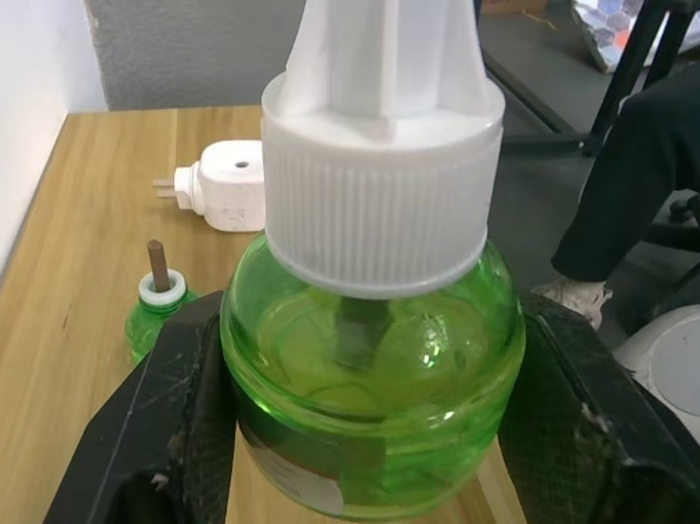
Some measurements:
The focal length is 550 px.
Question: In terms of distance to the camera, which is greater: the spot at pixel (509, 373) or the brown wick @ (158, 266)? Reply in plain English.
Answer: The farther one is the brown wick @ (158, 266).

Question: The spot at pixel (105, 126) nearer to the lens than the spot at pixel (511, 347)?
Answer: No.

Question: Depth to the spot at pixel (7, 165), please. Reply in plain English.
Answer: Roughly 34.1 centimeters from the viewpoint.

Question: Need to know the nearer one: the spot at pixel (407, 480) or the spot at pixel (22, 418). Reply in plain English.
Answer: The spot at pixel (407, 480) is in front.

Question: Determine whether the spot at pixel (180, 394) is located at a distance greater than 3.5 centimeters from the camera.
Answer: Yes.

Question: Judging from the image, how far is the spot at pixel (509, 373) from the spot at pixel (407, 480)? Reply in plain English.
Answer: Somewhere around 1.9 centimeters.

